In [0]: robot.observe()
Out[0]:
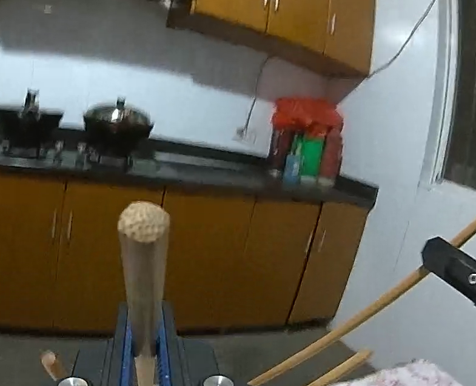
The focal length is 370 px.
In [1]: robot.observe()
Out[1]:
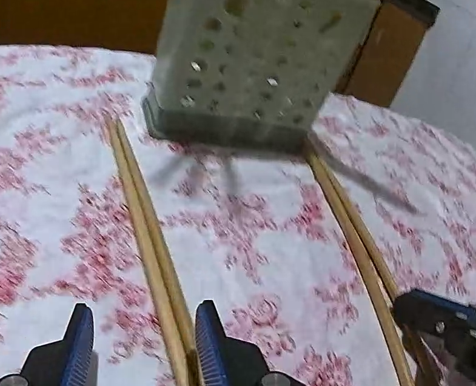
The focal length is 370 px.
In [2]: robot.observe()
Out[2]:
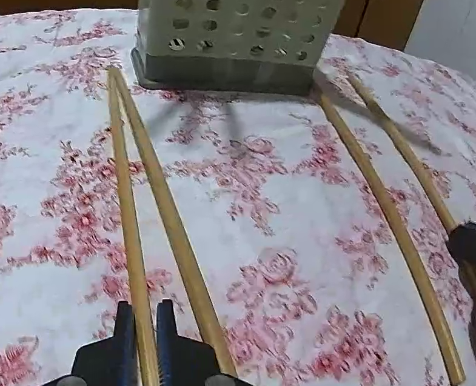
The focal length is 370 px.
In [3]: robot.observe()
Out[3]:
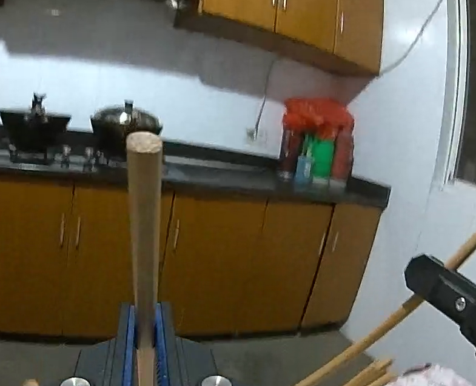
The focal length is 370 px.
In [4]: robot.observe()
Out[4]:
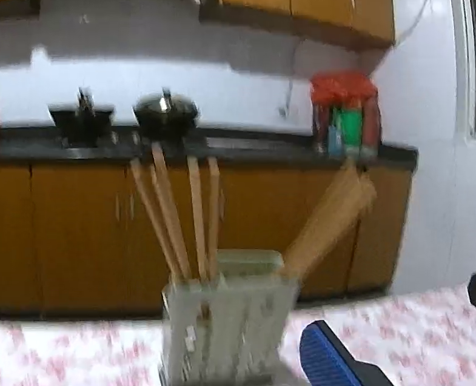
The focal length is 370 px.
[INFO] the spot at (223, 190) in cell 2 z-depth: 0.2 m
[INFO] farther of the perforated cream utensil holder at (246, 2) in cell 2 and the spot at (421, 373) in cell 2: The perforated cream utensil holder at (246, 2) in cell 2
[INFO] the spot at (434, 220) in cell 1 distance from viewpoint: 0.3 m
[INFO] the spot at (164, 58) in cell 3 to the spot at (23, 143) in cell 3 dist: 0.9 m
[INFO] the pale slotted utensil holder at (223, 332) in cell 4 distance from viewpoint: 0.4 m
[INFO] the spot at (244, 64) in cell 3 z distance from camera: 2.1 m
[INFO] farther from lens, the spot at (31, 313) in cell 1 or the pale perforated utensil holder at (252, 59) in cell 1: The pale perforated utensil holder at (252, 59) in cell 1
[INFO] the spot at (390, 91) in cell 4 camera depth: 2.2 m
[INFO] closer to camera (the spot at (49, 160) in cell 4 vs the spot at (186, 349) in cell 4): The spot at (186, 349) in cell 4
